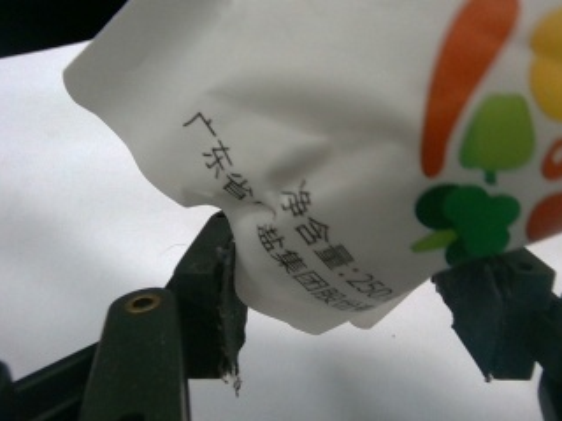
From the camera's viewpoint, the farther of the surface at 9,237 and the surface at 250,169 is the surface at 9,237.
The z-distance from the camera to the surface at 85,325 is 15.2 centimeters.
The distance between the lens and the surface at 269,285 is 7.5 centimeters.
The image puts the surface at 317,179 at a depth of 6.0 centimeters.
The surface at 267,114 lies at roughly 6.1 centimeters from the camera.
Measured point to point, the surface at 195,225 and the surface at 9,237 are 8.4 centimeters apart.
